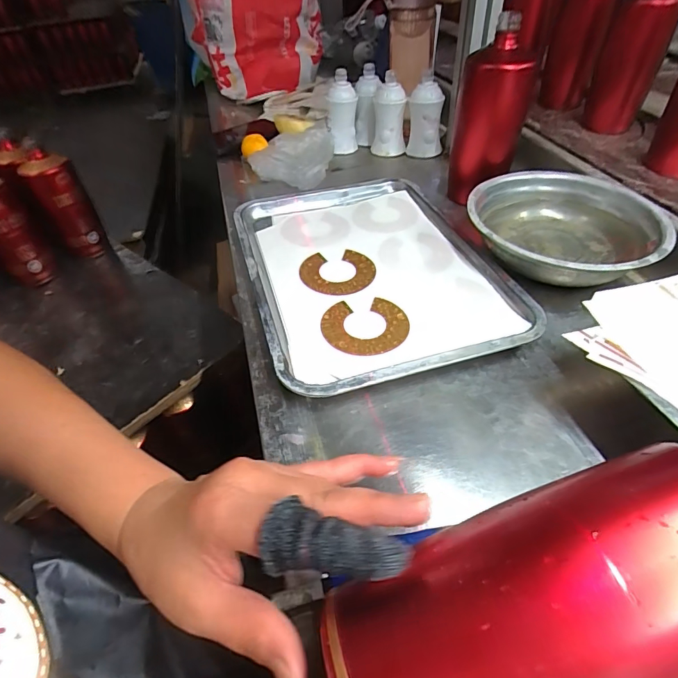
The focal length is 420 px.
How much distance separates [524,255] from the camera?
1.353 feet

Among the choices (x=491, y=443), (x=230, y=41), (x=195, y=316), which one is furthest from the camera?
(x=230, y=41)

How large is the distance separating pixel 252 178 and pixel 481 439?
53.2 cm

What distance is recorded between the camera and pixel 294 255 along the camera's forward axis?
1.659ft

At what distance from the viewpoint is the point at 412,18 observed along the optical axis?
674 millimetres

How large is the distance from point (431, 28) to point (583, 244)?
0.476m

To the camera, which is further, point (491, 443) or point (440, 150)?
point (440, 150)

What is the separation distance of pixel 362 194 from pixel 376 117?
7.82 inches

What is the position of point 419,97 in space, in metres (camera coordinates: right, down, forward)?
(0.128, -0.382, 0.664)

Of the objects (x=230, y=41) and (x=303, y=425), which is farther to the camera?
(x=230, y=41)

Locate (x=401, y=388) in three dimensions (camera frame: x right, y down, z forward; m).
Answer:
(0.054, 0.043, 0.365)

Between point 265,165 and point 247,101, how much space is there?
41.1 centimetres

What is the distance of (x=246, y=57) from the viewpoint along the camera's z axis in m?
0.931

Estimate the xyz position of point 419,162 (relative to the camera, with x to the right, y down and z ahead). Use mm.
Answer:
(136, -298, 711)

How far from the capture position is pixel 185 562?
0.620 feet

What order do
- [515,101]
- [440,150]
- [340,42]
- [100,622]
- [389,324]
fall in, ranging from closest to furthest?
[100,622] < [389,324] < [515,101] < [440,150] < [340,42]

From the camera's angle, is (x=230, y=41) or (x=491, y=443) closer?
(x=491, y=443)

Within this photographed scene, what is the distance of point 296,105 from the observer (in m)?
0.844

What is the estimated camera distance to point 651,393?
0.282 m

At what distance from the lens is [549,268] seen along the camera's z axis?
1.360 feet

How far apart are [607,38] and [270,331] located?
0.758 meters

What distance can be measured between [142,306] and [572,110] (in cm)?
85.9

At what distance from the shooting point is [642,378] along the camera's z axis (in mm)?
289
